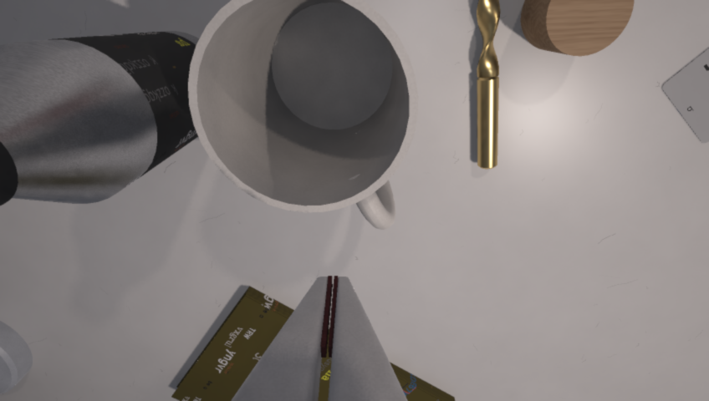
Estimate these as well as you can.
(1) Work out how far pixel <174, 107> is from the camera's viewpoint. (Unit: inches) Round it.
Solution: roughly 7 inches
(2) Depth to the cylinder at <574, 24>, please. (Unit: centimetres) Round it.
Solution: roughly 19 centimetres
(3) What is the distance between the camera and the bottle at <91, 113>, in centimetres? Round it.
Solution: roughly 13 centimetres
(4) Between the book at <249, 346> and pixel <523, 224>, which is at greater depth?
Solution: the book at <249, 346>
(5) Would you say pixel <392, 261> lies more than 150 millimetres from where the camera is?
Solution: yes
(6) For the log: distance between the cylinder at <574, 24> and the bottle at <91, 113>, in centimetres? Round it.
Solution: roughly 22 centimetres
